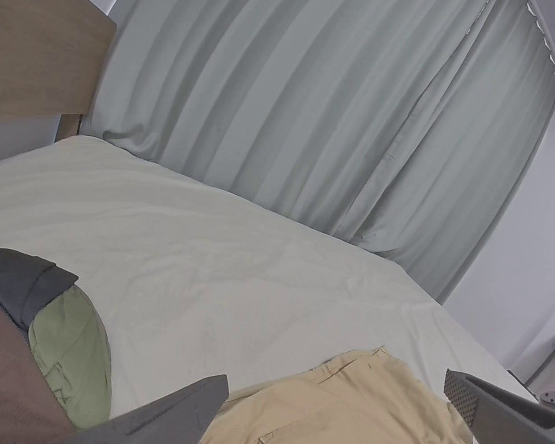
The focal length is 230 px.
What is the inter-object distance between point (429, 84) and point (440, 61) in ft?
0.535

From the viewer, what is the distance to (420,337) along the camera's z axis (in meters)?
0.563

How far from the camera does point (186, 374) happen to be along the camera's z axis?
239mm

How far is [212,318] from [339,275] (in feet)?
1.768

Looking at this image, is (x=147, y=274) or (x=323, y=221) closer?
(x=147, y=274)

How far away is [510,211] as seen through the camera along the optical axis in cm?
140.7

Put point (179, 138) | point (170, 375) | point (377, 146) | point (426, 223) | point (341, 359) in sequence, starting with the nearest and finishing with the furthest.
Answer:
point (170, 375) < point (341, 359) < point (179, 138) < point (377, 146) < point (426, 223)

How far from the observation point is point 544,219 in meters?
1.142

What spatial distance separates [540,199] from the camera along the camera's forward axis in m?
1.200

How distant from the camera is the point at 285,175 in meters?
1.179

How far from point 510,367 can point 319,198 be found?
2340mm

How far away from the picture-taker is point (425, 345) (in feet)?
1.737

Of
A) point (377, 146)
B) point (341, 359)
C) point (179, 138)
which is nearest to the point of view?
point (341, 359)

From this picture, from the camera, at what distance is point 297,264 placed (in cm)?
70.1

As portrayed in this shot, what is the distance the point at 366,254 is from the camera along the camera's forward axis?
129.6 cm

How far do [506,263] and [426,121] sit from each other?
1441 mm

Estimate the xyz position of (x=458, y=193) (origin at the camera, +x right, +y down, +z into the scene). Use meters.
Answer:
(1.267, -0.258, 1.354)

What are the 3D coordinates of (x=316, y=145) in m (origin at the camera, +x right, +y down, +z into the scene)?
(0.181, -0.382, 1.139)

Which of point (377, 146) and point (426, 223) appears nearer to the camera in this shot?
point (377, 146)

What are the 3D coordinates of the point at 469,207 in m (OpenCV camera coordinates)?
(1.437, -0.165, 1.410)

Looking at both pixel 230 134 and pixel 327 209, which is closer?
pixel 230 134

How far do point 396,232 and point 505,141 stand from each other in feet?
3.931

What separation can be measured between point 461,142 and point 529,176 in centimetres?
102.5
